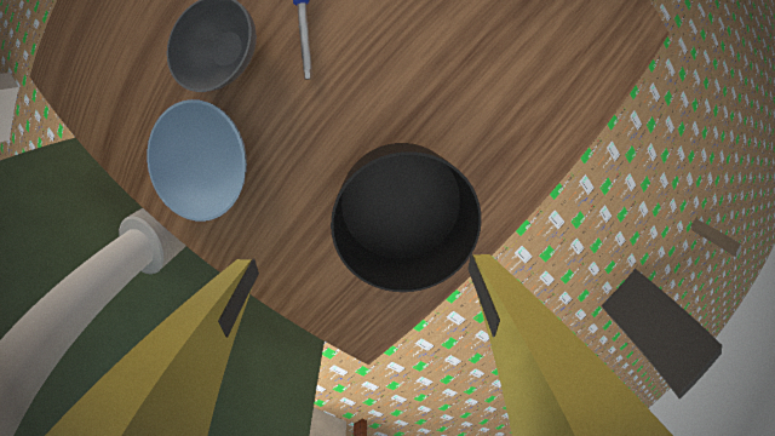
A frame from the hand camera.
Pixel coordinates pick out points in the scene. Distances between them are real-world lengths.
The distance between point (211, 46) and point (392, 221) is 28.9 centimeters.
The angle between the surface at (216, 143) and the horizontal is 0°.
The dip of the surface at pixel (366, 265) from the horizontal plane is 89°.
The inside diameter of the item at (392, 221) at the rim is 13.3 centimeters.
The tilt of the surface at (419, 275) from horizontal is 89°.
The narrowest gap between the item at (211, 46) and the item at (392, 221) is 14.7 centimeters.
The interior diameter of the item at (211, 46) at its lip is 9.5 centimeters.
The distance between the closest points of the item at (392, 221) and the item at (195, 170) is 9.9 centimeters.
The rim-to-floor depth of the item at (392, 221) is 6.5 centimeters.
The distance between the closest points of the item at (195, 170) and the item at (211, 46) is 0.9 centimeters.
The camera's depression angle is 69°.
